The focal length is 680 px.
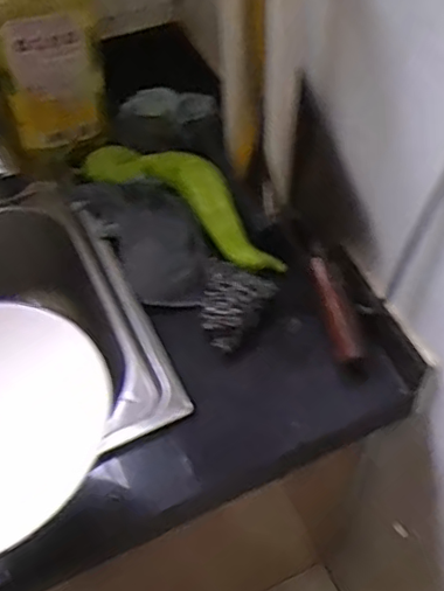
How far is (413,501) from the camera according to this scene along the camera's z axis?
121.7cm

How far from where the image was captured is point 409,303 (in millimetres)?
593

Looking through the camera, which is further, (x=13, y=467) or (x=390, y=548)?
(x=390, y=548)

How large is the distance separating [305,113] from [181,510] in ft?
1.252

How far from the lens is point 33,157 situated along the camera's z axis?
2.573 feet

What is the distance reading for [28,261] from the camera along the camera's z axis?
2.854 ft

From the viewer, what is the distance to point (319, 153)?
2.184 feet

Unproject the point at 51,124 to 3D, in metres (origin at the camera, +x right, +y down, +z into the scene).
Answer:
(-0.189, -0.191, 0.780)

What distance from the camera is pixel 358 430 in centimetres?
63.2

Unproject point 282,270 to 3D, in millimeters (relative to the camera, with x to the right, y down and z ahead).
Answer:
(63, -26, 703)

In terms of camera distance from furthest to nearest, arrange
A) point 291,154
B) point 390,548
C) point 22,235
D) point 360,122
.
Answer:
1. point 390,548
2. point 22,235
3. point 291,154
4. point 360,122

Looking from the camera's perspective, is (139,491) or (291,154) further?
(291,154)

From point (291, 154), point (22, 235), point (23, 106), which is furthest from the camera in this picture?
point (22, 235)

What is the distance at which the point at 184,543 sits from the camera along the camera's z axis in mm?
1165

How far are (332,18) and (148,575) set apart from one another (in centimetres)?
93.4

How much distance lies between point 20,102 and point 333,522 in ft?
2.893

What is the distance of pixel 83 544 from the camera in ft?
1.904

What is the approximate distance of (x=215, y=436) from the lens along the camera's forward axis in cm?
61.2

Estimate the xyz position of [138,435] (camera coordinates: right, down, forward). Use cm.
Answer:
(-7.4, 12.6, 61.2)

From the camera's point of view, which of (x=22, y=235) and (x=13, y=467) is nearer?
(x=13, y=467)

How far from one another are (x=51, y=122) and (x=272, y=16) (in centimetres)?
31.5

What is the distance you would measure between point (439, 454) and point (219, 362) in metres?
0.241

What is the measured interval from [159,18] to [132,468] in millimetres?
597
